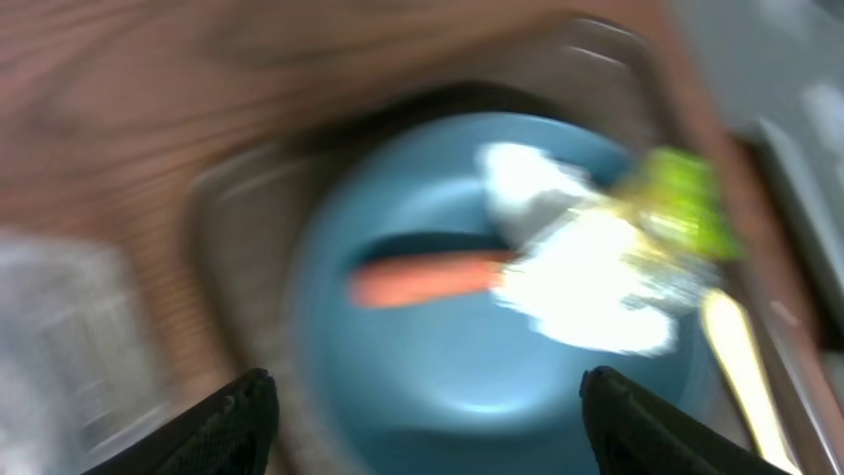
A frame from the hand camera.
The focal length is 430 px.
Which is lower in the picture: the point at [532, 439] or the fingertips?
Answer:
the point at [532, 439]
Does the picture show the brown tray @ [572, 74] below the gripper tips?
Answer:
no
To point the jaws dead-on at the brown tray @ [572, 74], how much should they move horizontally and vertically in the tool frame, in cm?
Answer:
right by 9.1 cm, up by 4.7 cm
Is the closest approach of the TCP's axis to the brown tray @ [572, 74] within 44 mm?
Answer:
no
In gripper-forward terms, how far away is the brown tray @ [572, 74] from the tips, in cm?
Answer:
21.0 cm
